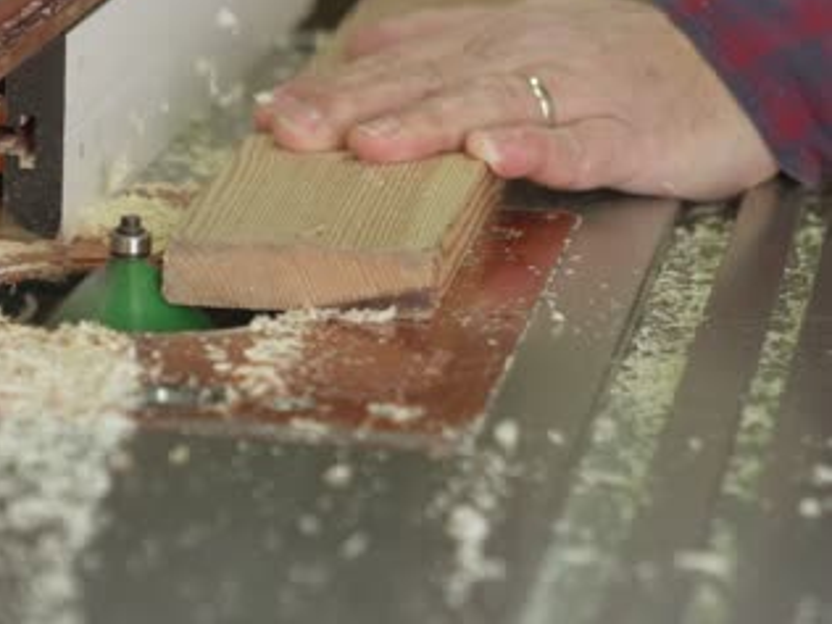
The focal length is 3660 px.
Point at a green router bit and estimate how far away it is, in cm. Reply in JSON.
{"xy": [127, 290], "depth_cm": 119.6}
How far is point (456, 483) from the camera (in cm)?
106.4
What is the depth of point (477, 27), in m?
1.354
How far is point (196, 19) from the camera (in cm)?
138.2
